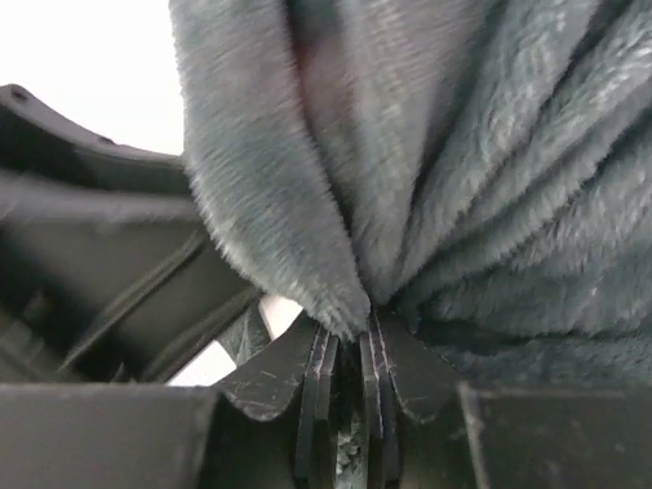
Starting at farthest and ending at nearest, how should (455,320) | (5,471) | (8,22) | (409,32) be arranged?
(8,22)
(455,320)
(409,32)
(5,471)

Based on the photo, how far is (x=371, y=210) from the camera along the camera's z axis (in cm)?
10.3

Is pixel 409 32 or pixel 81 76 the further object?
pixel 81 76

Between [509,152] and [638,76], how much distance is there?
2.6 cm

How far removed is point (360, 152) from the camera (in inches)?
3.92

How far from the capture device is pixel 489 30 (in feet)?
0.297

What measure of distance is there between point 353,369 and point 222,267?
5.7 centimetres

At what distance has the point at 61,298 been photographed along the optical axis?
143 millimetres

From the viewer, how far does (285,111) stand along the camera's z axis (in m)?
0.096

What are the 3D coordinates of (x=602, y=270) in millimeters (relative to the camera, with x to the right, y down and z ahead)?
(65, 6, 116)

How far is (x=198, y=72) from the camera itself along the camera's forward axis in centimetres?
9.2

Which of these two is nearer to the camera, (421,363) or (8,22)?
(421,363)

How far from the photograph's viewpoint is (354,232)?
0.105 meters

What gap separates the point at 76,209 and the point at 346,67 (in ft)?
0.283

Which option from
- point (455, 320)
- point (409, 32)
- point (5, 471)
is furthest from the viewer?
point (455, 320)

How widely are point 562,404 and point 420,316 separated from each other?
0.318 ft

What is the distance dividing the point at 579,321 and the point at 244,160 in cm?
8.8

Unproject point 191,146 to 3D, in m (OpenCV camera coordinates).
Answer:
(-0.026, -0.019, 0.098)

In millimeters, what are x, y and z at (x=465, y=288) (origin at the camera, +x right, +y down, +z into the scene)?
(34, 11, 122)

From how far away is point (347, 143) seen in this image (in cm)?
10.0

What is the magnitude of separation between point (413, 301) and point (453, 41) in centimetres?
6.0

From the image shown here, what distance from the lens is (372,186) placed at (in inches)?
3.97

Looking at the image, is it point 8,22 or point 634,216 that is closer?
point 634,216
